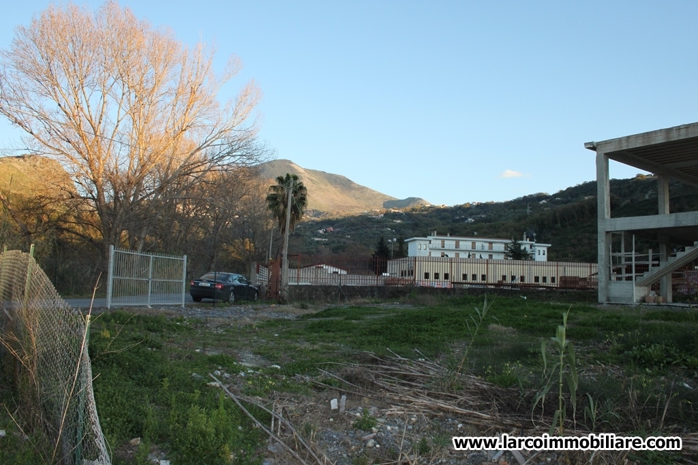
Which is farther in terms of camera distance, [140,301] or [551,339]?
[140,301]

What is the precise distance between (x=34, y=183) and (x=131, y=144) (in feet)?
17.5

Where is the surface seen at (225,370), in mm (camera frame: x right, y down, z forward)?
(-1693, 1884, 7707)

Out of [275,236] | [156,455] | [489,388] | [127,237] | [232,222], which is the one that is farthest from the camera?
[275,236]

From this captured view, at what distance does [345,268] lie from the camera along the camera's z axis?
2859 cm

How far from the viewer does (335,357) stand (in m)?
9.25

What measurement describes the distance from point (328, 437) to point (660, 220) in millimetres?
21329

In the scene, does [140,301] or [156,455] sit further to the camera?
[140,301]

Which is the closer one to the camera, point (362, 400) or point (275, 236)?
point (362, 400)

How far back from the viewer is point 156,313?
16.0 meters

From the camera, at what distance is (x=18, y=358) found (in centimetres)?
582

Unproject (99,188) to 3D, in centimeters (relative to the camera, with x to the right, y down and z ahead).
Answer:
(-1345, -235, 3041)

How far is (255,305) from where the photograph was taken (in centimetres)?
2245

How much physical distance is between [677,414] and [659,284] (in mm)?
23269

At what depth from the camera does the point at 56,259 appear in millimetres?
29297

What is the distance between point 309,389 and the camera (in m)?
7.02

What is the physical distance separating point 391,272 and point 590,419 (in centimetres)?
2404

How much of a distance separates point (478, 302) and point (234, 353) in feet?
44.9

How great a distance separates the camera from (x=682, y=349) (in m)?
8.80

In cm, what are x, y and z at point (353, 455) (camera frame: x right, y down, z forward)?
(4, 206, 520)

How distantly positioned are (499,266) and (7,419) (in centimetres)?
3832

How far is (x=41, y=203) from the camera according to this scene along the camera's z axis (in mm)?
29484

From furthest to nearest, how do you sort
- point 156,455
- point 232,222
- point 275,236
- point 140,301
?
point 275,236
point 232,222
point 140,301
point 156,455
